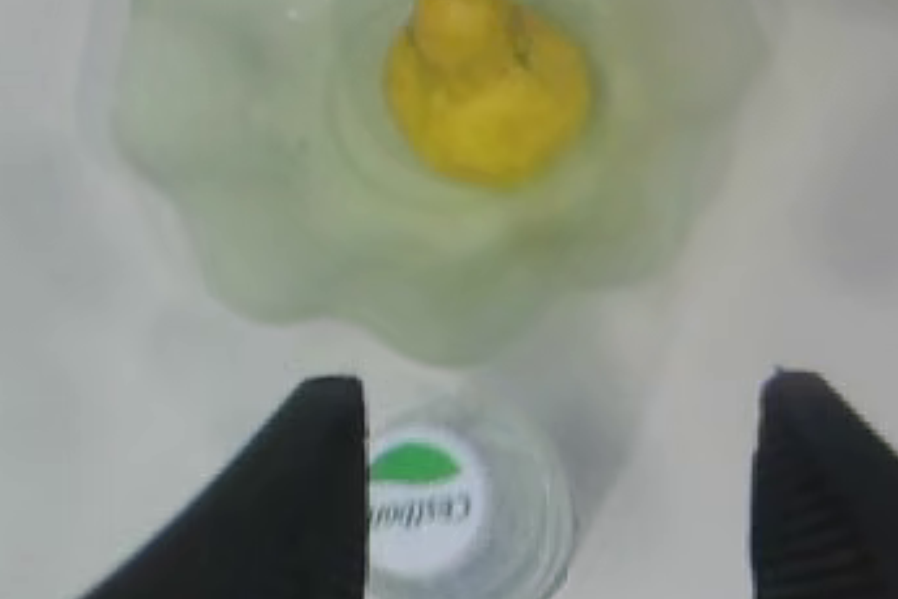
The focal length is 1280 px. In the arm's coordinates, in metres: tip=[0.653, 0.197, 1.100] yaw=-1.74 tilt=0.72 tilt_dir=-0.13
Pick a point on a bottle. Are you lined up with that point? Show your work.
Bottle: at (472, 503)
Where the gripper would land if it went straight down: (580, 565)
Offset right in the picture ≈ -0.022 m
Offset up in the picture ≈ 0.007 m
Picture right, in the arm's axes = (cos(yaw), sin(yaw)) = (cos(-1.74), sin(-1.74)) = (-0.168, -0.986)
Picture up, in the arm's axes = (-sin(yaw), cos(yaw)) = (0.986, -0.168)
Move = offset right * picture right + offset up * picture up = -0.022 * (-0.168, -0.986) + 0.007 * (0.986, -0.168) = (0.011, 0.021) m
New position = tip + move = (0.653, 0.197) + (0.011, 0.021) = (0.664, 0.218) m
Distance to move = sqrt(0.011^2 + 0.021^2) = 0.024 m
Lined up (within 0.02 m)? 0.024 >= 0.02, so no
